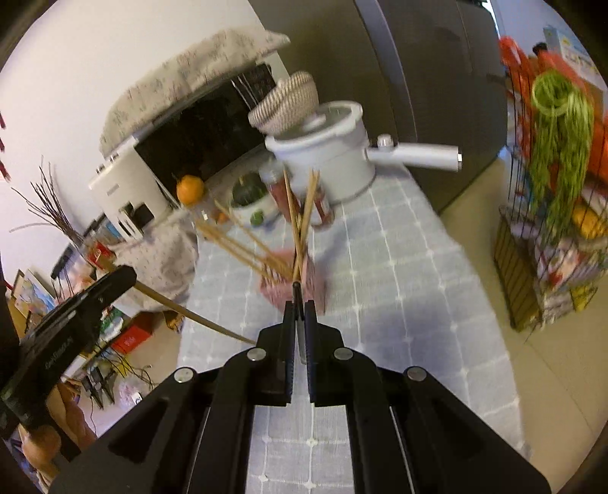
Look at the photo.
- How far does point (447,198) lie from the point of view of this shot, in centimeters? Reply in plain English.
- Point (447,198) has a depth from the camera of 74.0 cm.
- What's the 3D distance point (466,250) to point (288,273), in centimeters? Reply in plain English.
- A straight line from point (466,250) to point (288,273) would be 63.9 cm long.
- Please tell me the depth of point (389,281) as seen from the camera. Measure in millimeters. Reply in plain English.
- The camera sees point (389,281) at a depth of 368 mm.
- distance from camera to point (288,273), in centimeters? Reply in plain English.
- From where the picture was taken, point (288,273) is about 37.9 cm away.
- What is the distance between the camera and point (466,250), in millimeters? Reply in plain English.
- Seen from the camera, point (466,250) lies at a depth of 644 mm.
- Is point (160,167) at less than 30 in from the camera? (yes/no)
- yes
